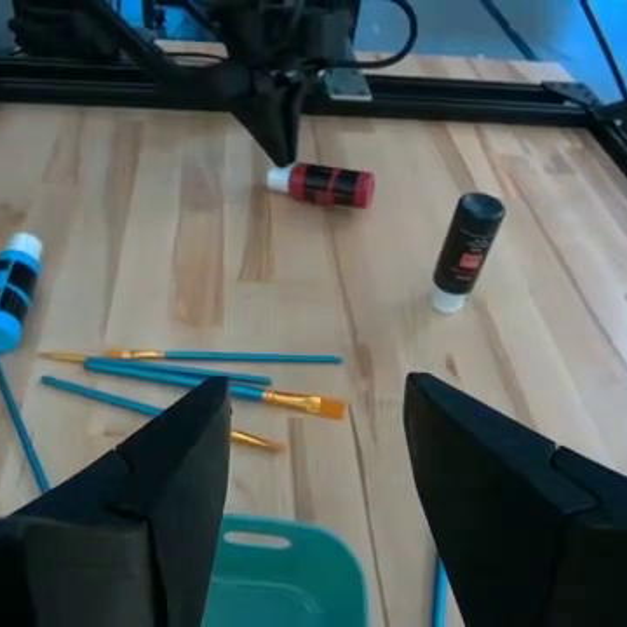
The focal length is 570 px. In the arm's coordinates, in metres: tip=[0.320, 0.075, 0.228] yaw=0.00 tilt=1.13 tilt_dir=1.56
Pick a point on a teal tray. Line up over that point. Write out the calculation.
Teal tray: at (288, 577)
Spot straight below the gripper: below the picture
Offset right in the picture ~ 0.000 m
Offset up in the picture ~ 0.044 m
Picture right, in the arm's axes = (cos(yaw), sin(yaw)) = (cos(0.00), sin(0.00)) = (1.000, 0.000)
Picture up, in the arm's axes = (-sin(yaw), cos(yaw)) = (0.000, 1.000)
Move = offset right * picture right + offset up * picture up = 0.000 * (1.000, 0.000) + 0.044 * (0.000, 1.000) = (0.000, 0.044) m
Target = tip + move = (0.320, 0.075) + (0.000, 0.044) = (0.320, 0.119) m
Length of the move = sqrt(0.000**2 + 0.044**2) = 0.044 m
Lined up before moving (within 0.02 m)? 0.044 >= 0.02, so no
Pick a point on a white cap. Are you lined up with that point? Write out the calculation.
White cap: at (25, 242)
Spot straight below the gripper: below the picture
Offset right in the picture ~ -0.201 m
Offset up in the picture ~ 0.280 m
Picture right, in the arm's axes = (cos(yaw), sin(yaw)) = (cos(0.00), sin(0.00)) = (1.000, 0.000)
Picture up, in the arm's axes = (-sin(yaw), cos(yaw)) = (0.000, 1.000)
Move = offset right * picture right + offset up * picture up = -0.201 * (1.000, 0.000) + 0.280 * (0.000, 1.000) = (-0.201, 0.280) m
Target = tip + move = (0.320, 0.075) + (-0.201, 0.280) = (0.119, 0.355) m
Length of the move = sqrt((-0.201)**2 + 0.280**2) = 0.345 m
Lined up (within 0.02 m)? 0.345 >= 0.02, so no
